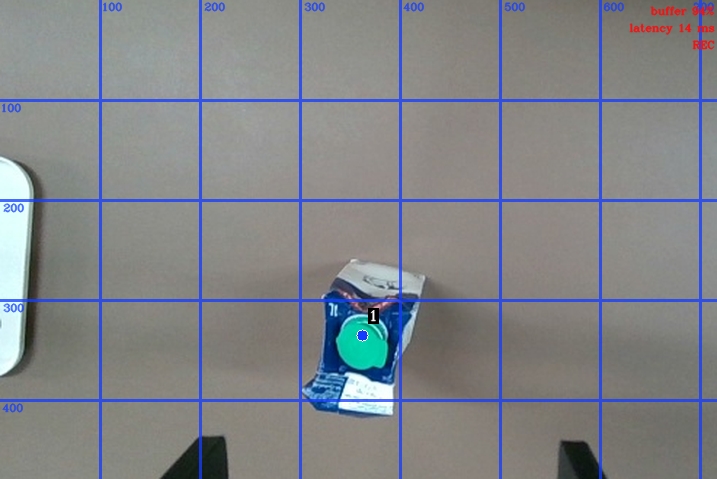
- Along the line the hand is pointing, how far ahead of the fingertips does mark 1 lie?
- Approx. 18.2 cm.
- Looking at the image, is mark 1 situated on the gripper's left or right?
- That's left.
